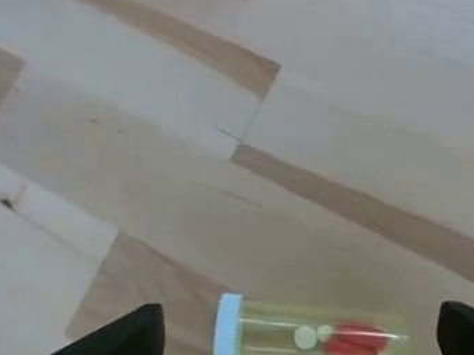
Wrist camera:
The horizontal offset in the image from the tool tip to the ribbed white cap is 0.9 in to the left.
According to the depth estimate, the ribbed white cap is 5.9 in from the camera.
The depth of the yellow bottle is 6.5 in.
